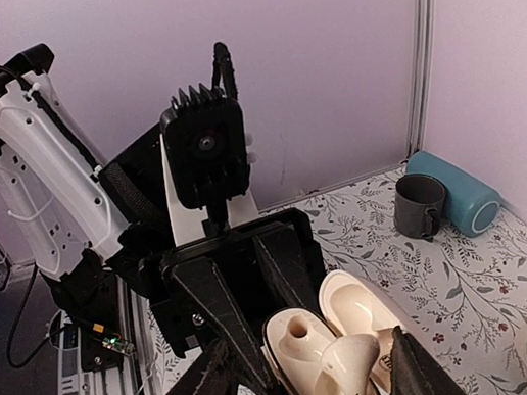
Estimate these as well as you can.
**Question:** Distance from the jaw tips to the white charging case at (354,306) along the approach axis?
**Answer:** 1.8 centimeters

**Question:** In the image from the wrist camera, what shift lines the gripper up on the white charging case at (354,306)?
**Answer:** Right 1.4 centimeters; up 0.1 centimeters

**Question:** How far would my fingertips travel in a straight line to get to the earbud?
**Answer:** 1.5 centimeters

